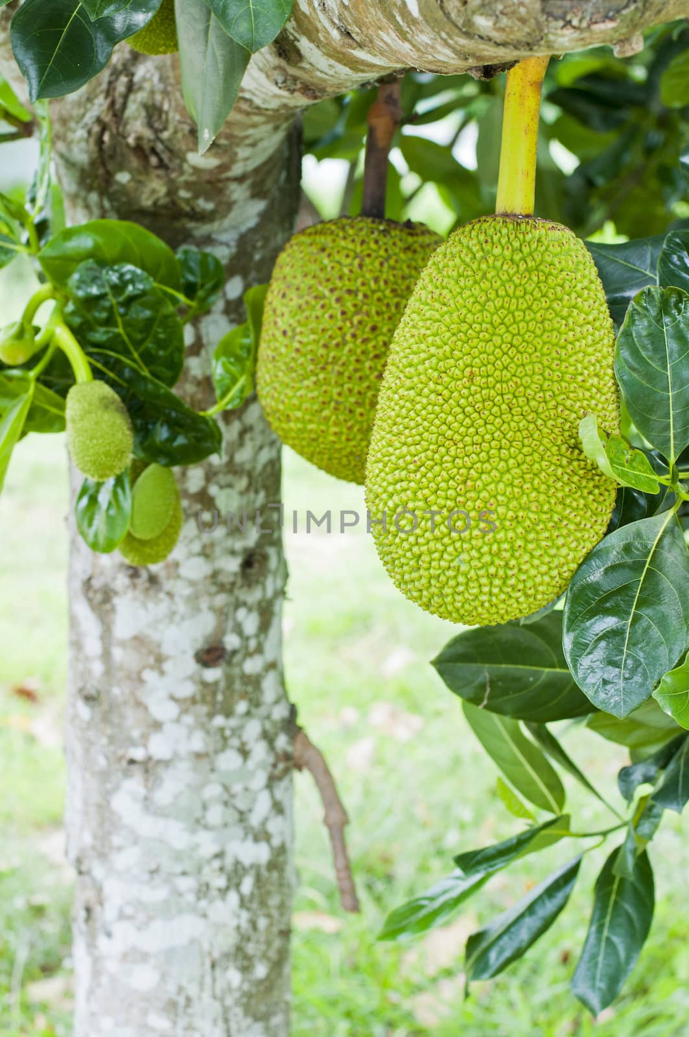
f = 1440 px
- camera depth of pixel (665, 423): 0.966 m
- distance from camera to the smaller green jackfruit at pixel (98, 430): 1.134 m
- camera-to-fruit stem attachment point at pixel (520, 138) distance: 0.991 m
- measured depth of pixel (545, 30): 0.821 m
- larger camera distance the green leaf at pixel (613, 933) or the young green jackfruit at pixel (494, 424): the green leaf
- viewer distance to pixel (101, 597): 1.459 m
